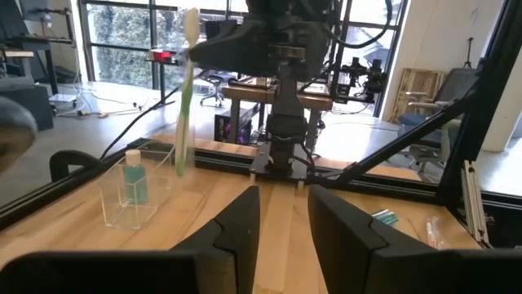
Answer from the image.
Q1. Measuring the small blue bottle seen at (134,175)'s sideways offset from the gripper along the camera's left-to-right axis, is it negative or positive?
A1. Negative

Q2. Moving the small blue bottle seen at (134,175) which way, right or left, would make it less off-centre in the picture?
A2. Right

